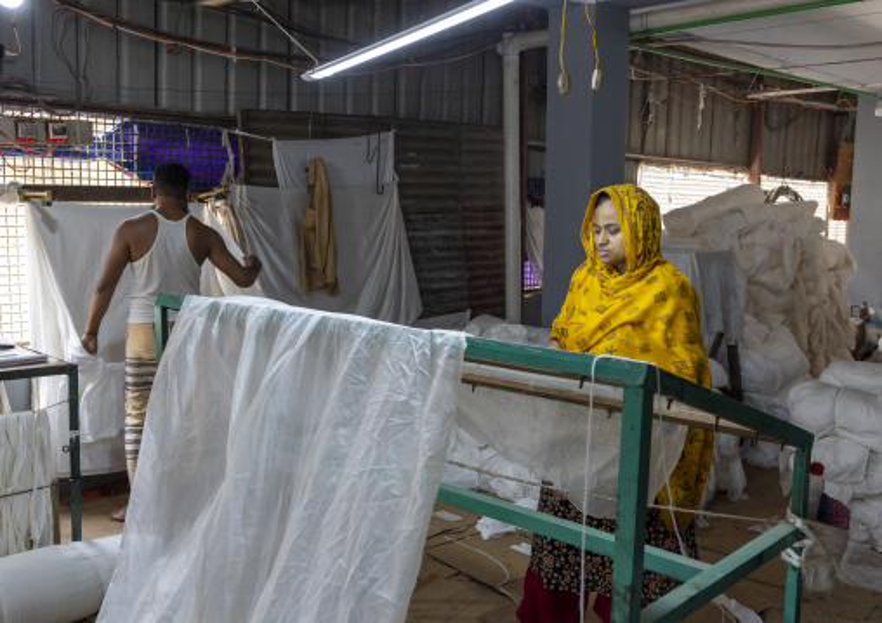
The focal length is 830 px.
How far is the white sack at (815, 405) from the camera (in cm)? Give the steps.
Edge pixels: (816, 380), (817, 437)
Actual span ≈ 29.7 cm
Span in pixels = √((817 − 816)² + (437 − 380)²) = 57 px
Distance = focal length × actual span ÷ span in pixels = 830 × 29.7 ÷ 57 = 432.5 cm
